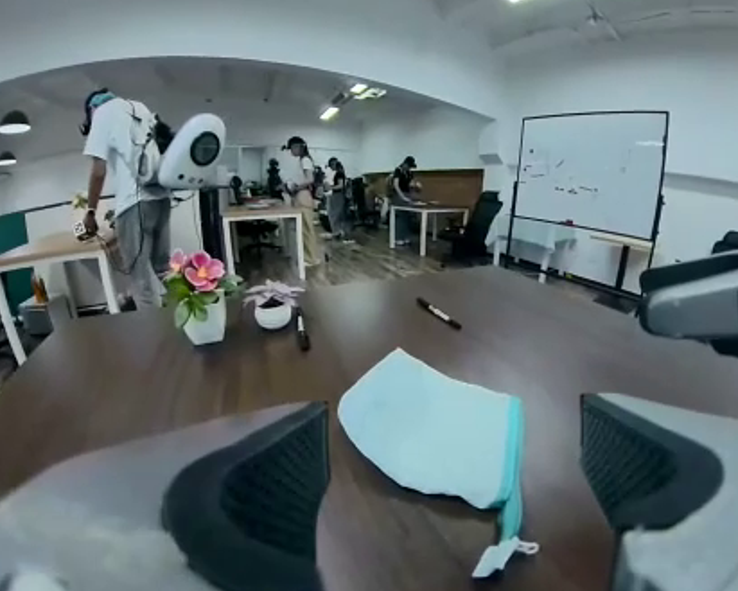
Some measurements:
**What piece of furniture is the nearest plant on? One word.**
Table

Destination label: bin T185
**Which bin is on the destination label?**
Bin T185

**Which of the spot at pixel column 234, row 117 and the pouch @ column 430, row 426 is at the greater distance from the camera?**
the spot at pixel column 234, row 117

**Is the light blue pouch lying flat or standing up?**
Lying flat

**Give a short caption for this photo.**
A gripper reaches toward a light blue drawstring pouch on a dark table in a busy workspace.

